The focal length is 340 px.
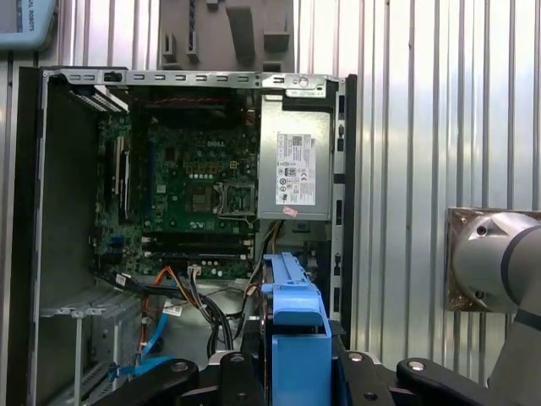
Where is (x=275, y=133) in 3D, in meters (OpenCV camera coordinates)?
(0.007, -0.080, 0.367)

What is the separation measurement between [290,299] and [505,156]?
1.819 feet

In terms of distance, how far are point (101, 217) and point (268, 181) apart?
0.957 feet

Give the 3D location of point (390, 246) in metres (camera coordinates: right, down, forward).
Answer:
(0.192, 0.062, 0.525)

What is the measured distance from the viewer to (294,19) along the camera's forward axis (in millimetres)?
533

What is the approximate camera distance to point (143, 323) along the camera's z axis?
44.8 cm

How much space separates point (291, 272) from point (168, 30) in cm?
50.0

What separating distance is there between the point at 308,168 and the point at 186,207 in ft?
0.73

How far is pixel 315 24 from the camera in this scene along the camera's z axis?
1.747 ft

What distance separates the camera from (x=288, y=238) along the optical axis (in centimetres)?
51.2

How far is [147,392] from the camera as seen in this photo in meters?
0.09

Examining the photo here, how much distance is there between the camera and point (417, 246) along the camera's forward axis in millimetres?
525

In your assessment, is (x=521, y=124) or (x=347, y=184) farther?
(x=521, y=124)

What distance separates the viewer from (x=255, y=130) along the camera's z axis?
50.9cm

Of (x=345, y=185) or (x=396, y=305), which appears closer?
(x=345, y=185)

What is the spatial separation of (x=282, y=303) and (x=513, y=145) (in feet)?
1.87

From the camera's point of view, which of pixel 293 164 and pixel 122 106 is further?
pixel 122 106

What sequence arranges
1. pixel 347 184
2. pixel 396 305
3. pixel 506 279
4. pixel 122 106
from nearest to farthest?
pixel 347 184, pixel 506 279, pixel 122 106, pixel 396 305

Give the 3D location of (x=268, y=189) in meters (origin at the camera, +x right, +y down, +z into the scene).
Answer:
(0.000, -0.019, 0.365)

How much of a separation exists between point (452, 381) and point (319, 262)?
26.6cm

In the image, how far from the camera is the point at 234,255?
0.50 m

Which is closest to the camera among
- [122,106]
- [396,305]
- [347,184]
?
[347,184]

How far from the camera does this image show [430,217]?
52.6 cm
